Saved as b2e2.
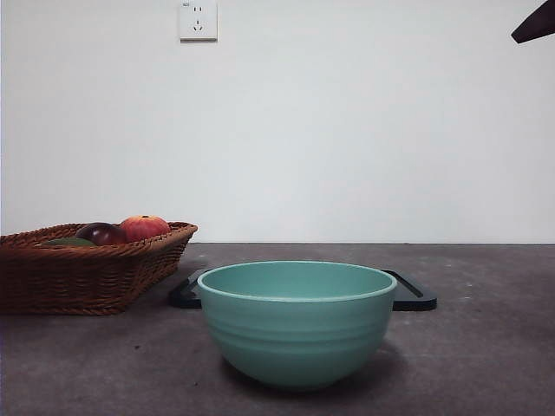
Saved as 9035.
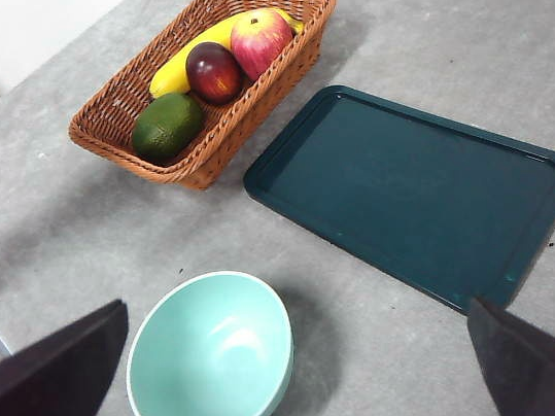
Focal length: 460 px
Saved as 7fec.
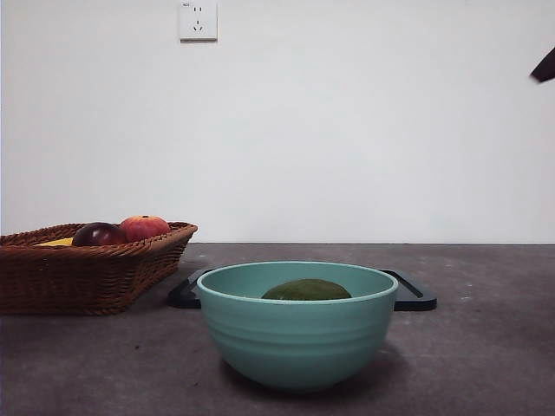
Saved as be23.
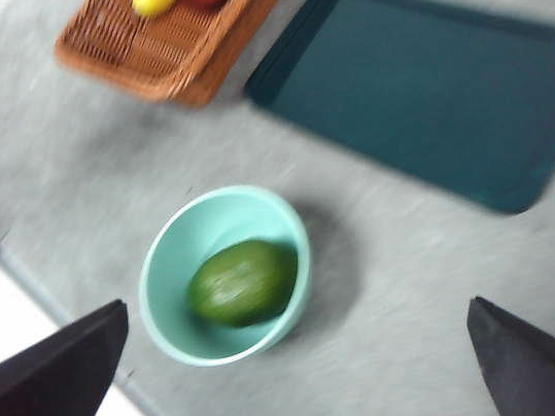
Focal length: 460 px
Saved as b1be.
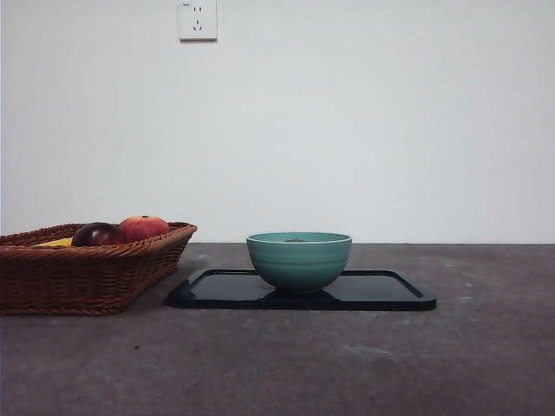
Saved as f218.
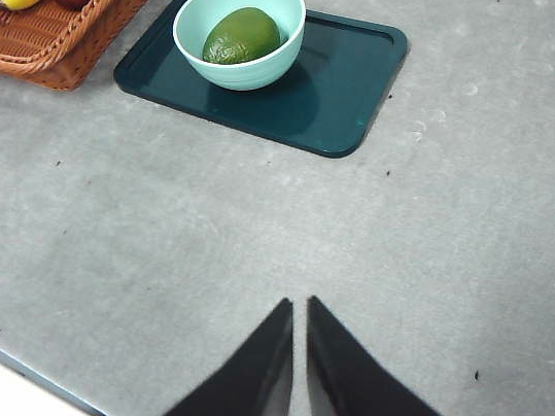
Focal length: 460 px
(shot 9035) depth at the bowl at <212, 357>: 14.7in
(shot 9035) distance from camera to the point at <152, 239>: 18.6in
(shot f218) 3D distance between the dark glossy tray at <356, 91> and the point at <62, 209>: 11.1in
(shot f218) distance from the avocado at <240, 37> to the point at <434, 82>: 7.2in
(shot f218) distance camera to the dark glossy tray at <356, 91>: 16.8in
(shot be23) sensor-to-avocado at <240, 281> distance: 11.7in
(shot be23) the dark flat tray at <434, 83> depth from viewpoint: 14.4in
